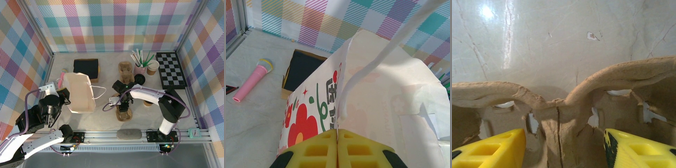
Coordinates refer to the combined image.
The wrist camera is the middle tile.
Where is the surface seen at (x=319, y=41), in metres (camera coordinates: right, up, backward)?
(-0.086, 0.221, -0.706)

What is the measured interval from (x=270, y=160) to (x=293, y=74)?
0.894ft

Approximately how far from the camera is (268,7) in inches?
23.16

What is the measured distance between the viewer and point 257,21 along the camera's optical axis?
0.632 meters

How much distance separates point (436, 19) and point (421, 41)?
0.376 feet

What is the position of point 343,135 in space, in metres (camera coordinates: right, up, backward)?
(0.004, -0.029, -0.080)

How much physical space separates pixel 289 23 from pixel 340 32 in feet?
0.799

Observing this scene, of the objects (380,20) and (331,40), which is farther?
(331,40)

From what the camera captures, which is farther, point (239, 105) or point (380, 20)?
point (380, 20)

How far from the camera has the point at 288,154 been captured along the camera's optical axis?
0.199ft

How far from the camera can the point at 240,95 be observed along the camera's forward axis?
39.7 centimetres

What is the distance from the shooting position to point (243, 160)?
322mm

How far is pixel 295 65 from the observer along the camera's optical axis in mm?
515

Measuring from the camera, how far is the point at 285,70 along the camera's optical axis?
0.541m

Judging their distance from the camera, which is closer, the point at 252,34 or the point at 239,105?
the point at 239,105

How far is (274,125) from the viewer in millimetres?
395

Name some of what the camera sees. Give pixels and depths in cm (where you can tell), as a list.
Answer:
- paper bag (373, 101)
- black box (301, 70): 51.1 cm
- pink microphone (252, 82): 42.6 cm

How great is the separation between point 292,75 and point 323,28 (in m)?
0.305
